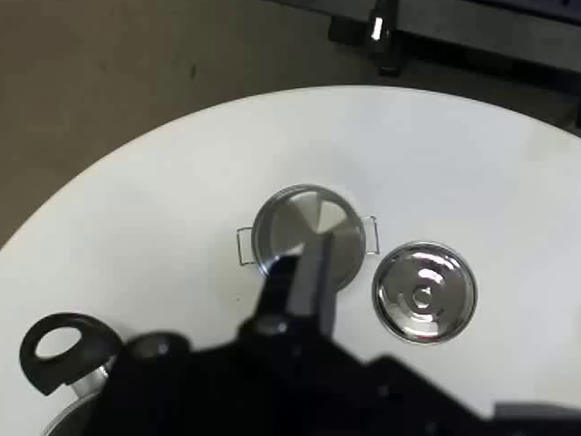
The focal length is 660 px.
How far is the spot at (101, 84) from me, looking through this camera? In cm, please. 159.2 cm
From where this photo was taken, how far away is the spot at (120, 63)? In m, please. 1.575 m
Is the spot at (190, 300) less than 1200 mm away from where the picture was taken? yes
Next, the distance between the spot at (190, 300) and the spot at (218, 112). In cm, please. 18.3 cm
